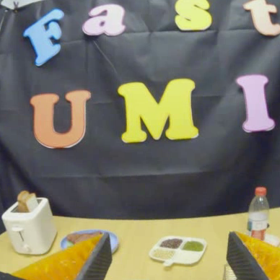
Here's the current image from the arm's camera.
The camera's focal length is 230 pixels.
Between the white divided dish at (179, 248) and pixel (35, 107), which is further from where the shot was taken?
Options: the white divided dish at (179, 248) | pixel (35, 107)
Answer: pixel (35, 107)
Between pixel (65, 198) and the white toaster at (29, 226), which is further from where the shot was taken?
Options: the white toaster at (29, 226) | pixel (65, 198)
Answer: pixel (65, 198)
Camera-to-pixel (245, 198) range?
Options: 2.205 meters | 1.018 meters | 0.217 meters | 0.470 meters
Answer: 1.018 meters
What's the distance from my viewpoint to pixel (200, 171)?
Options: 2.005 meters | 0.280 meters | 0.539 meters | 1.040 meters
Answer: 1.040 meters
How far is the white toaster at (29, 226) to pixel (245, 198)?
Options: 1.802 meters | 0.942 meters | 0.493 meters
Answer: 0.942 meters
